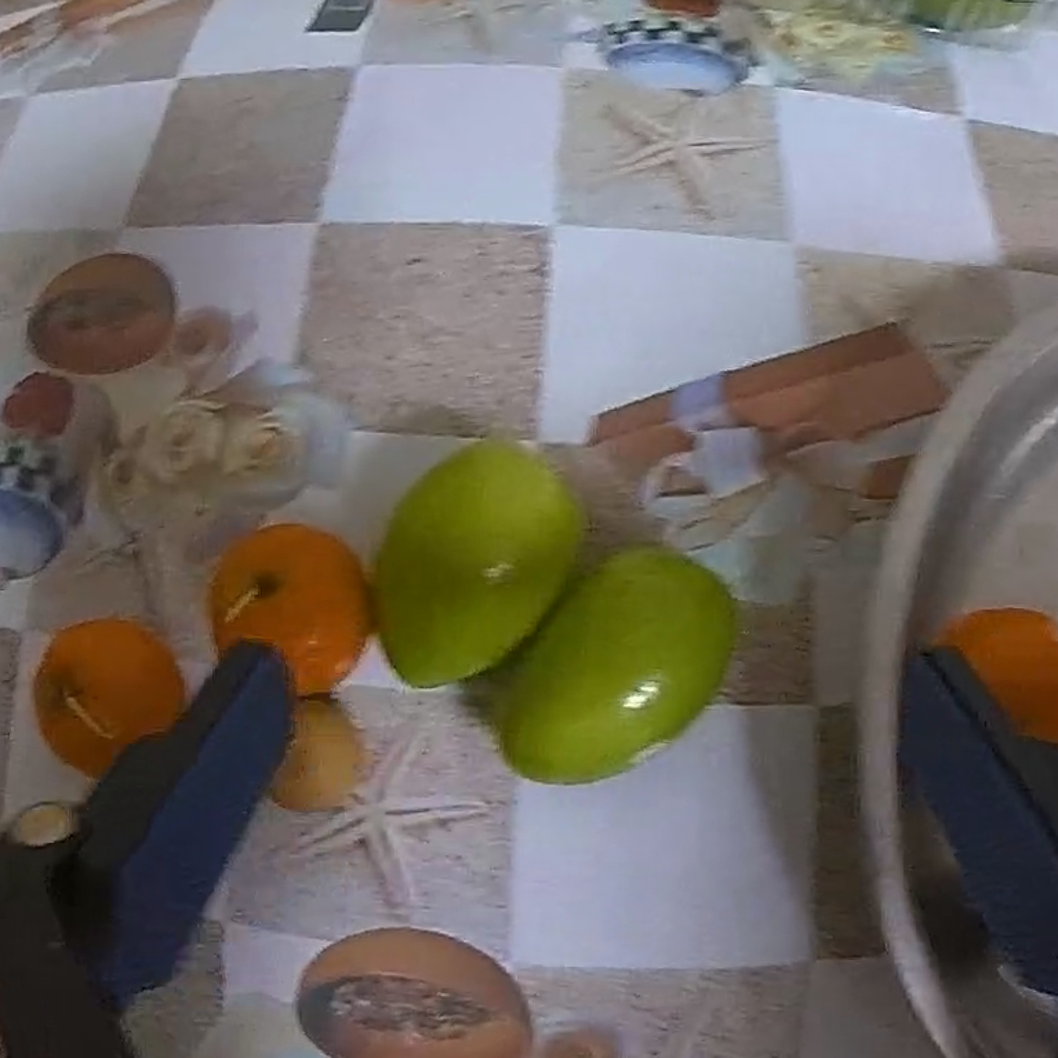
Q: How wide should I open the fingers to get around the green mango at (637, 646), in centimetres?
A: 3.5
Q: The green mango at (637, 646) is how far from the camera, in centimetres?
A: 15.6
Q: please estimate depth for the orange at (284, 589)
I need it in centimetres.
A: 16.3
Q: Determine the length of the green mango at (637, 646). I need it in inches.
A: 2.1
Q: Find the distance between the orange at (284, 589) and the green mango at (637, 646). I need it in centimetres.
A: 7.2
